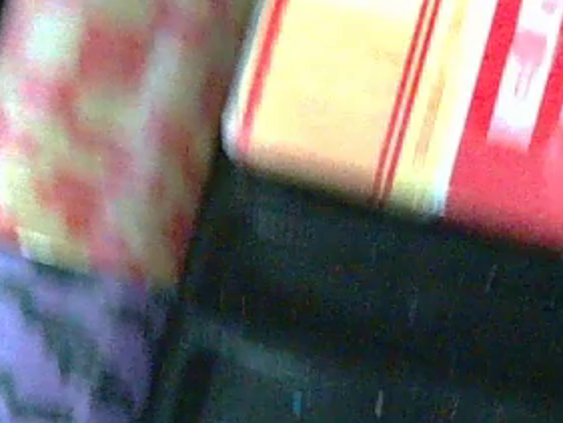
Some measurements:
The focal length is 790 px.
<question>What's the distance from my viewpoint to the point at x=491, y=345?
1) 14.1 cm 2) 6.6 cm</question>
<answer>1)</answer>
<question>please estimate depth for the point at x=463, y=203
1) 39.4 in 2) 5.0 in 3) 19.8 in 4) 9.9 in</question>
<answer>2)</answer>
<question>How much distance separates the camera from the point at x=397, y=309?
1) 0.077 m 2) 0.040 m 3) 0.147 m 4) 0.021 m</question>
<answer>3)</answer>
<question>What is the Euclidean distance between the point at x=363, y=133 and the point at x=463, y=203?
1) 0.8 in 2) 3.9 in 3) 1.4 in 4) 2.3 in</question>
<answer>1)</answer>
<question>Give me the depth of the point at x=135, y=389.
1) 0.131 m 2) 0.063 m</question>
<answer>1)</answer>
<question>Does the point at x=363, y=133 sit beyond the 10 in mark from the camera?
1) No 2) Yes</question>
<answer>1)</answer>
